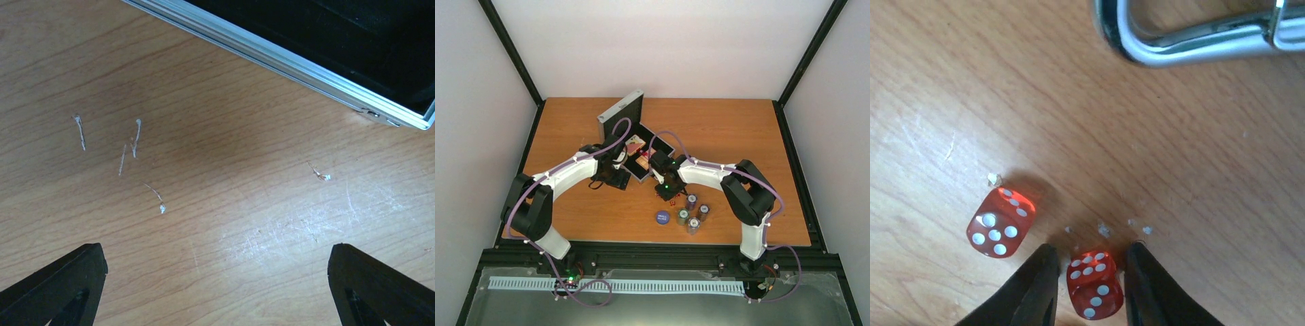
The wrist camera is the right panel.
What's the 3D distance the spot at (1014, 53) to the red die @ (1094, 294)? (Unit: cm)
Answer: approximately 7.7 cm
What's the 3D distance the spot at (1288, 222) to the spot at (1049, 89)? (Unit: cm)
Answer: approximately 9.3 cm
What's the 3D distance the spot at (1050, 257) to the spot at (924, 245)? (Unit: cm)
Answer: approximately 5.0 cm
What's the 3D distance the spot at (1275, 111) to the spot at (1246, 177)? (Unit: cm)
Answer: approximately 2.2 cm
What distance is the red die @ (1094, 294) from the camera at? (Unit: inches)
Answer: approximately 3.2 in
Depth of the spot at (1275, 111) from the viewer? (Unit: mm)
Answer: approximately 82 mm
